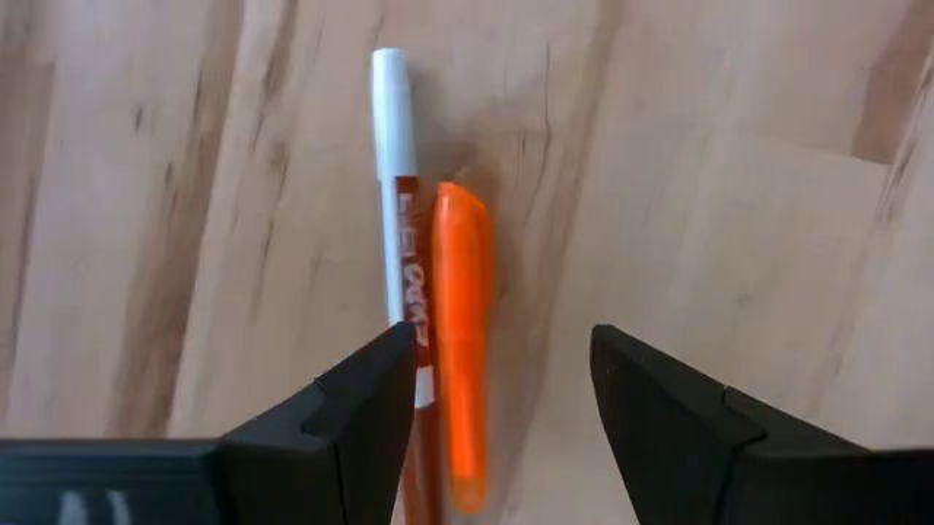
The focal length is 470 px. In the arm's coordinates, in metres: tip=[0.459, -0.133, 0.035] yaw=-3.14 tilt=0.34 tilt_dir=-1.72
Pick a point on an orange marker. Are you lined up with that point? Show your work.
Orange marker: at (464, 350)
Going straight down, the gripper lands at: (504, 334)
Gap right in the picture ~ -0.011 m
Gap up in the picture ~ -0.002 m
Picture right, in the arm's axes = (cos(yaw), sin(yaw)) = (cos(-3.14), sin(-3.14)) = (-1.000, -0.002)
Picture up, in the arm's axes = (-sin(yaw), cos(yaw)) = (0.002, -1.000)
Move = gap right * picture right + gap up * picture up = -0.011 * (-1.000, -0.002) + (-0.002) * (0.002, -1.000) = (0.011, 0.002) m
Goal = tip + move = (0.459, -0.133) + (0.011, 0.002) = (0.470, -0.131) m
Distance to move = sqrt(0.011**2 + 0.002**2) = 0.011 m
Lined up (within 0.02 m)? 0.011 < 0.02, so yes
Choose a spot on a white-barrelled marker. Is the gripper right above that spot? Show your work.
White-barrelled marker: at (397, 190)
Going straight down, the gripper lands at: (504, 334)
Gap right in the picture ~ -0.028 m
Gap up in the picture ~ 0.038 m
Picture right, in the arm's axes = (cos(yaw), sin(yaw)) = (cos(-3.14), sin(-3.14)) = (-1.000, -0.002)
Picture up, in the arm's axes = (-sin(yaw), cos(yaw)) = (0.002, -1.000)
Move = gap right * picture right + gap up * picture up = -0.028 * (-1.000, -0.002) + 0.038 * (0.002, -1.000) = (0.028, -0.038) m
Goal = tip + move = (0.459, -0.133) + (0.028, -0.038) = (0.487, -0.171) m
Distance to move = sqrt(0.028**2 + (-0.038)**2) = 0.047 m
Lined up (within 0.02 m)? 0.047 >= 0.02, so no
